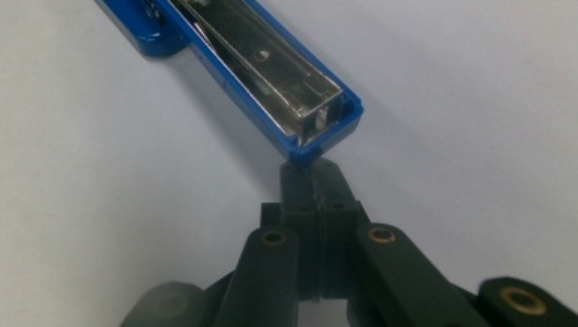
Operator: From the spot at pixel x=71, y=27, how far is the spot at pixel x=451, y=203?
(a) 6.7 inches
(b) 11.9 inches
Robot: a
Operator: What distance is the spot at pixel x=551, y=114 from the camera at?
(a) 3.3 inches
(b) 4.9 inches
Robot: b
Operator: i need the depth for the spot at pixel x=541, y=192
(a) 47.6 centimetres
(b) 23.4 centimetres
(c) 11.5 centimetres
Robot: c
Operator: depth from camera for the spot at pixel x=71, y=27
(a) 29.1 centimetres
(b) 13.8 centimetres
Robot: b
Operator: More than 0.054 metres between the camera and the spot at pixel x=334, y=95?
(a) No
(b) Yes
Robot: b
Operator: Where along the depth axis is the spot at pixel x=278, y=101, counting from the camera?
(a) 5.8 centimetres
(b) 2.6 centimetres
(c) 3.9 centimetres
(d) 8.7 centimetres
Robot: d
